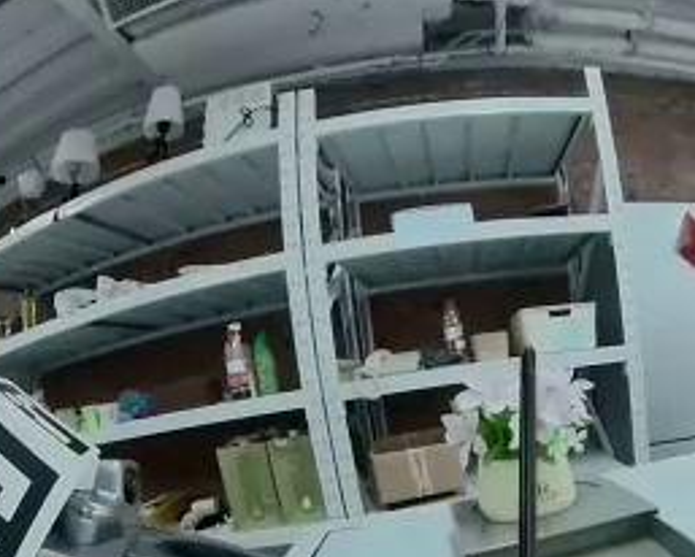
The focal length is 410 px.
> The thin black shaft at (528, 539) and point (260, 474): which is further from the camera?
point (260, 474)
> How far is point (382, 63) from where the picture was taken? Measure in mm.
2008 millimetres
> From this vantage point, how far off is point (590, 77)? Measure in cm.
125.7 centimetres
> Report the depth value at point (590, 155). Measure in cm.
184.5 centimetres
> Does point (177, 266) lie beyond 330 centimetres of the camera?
nope
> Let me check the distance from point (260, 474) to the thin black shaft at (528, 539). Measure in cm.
135.2 centimetres
